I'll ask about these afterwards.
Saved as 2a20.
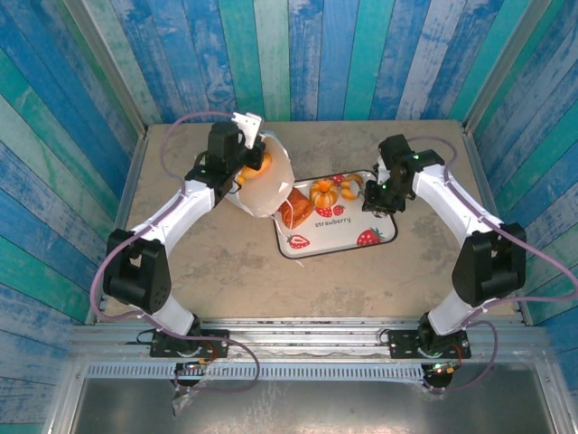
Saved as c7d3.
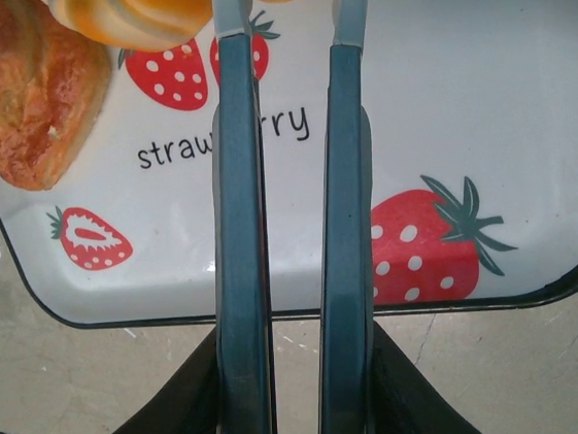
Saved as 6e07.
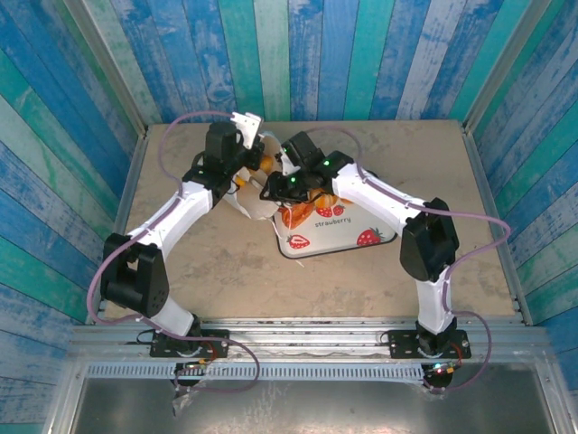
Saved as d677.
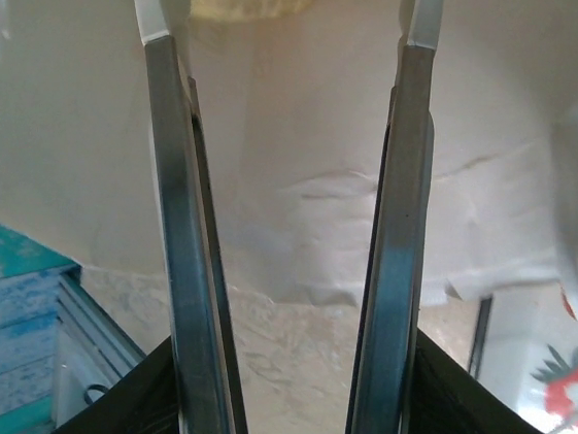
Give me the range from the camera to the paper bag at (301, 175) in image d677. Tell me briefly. Depth: 28.5 centimetres.
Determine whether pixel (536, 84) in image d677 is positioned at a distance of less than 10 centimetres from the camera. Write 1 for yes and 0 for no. 0
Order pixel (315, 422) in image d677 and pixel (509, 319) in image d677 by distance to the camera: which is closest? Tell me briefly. That's pixel (509, 319) in image d677.
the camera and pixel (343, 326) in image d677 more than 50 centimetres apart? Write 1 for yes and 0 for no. 0
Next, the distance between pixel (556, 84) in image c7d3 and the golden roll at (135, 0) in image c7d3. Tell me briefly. Close to 17.8 centimetres.
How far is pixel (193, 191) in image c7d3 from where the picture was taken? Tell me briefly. Approximately 23.5 centimetres.
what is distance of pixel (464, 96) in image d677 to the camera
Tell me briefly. I'd say 20.7 centimetres.
